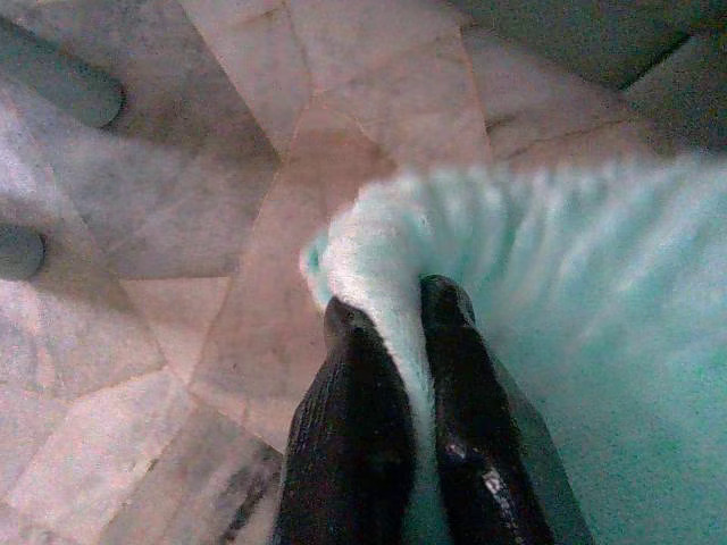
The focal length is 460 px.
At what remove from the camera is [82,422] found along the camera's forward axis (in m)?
0.699

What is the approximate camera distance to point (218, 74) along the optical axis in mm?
713

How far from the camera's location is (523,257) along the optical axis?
117 millimetres

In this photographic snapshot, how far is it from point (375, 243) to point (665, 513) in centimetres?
6.9

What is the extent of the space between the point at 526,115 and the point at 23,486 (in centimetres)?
93.5

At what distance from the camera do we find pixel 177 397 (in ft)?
2.234

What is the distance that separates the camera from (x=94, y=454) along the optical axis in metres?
0.692

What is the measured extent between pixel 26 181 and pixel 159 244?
0.846ft

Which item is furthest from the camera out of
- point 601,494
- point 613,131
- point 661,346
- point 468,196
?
point 613,131

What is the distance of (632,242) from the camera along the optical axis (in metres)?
0.120

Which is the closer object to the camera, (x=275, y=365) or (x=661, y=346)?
(x=661, y=346)

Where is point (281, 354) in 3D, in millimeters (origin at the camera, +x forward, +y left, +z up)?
(666, 126, -119)

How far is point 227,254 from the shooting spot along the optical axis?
0.685 m

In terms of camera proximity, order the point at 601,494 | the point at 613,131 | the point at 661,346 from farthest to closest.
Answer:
the point at 613,131 → the point at 661,346 → the point at 601,494

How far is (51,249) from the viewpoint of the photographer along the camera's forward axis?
2.383ft

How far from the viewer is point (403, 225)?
10.7cm

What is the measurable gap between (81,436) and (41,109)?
1.722ft

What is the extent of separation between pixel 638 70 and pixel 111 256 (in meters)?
0.758

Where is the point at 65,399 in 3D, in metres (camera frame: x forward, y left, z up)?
(0.706, 0.466, -0.195)

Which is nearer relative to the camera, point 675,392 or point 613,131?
point 675,392

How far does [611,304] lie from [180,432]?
27.32 inches

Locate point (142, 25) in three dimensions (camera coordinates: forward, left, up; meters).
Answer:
(0.736, 0.362, 0.396)

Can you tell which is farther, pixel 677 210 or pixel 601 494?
pixel 677 210
